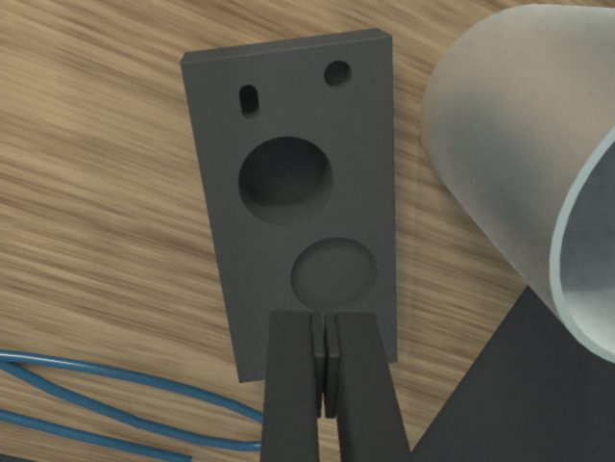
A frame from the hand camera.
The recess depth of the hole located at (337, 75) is 6 mm.
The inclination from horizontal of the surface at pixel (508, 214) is 89 degrees.
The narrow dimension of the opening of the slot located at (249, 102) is 6 mm.
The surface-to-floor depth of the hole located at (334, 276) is 4 mm.
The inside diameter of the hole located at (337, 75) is 9 mm.
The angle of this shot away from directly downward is 27 degrees.
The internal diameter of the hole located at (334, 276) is 34 mm.
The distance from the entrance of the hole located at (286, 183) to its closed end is 19 mm.
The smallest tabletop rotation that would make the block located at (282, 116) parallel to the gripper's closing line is 83 degrees.
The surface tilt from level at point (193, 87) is 0 degrees.
